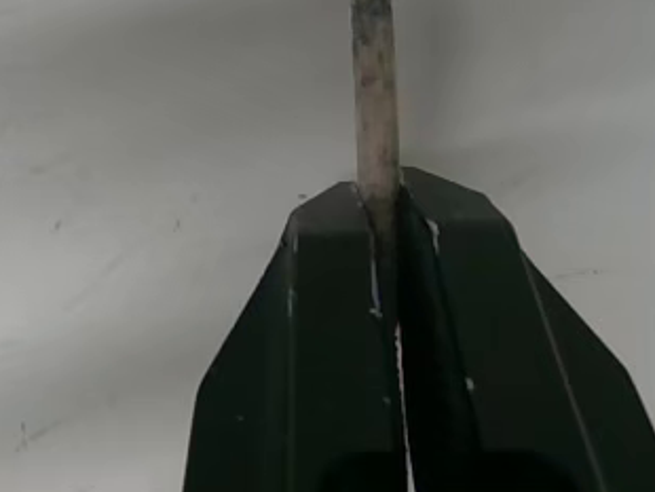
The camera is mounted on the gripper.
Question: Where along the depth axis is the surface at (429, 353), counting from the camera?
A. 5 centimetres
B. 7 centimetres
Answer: B.

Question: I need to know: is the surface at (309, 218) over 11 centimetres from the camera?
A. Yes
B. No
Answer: B.

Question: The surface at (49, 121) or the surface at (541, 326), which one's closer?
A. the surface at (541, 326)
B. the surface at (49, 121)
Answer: A.

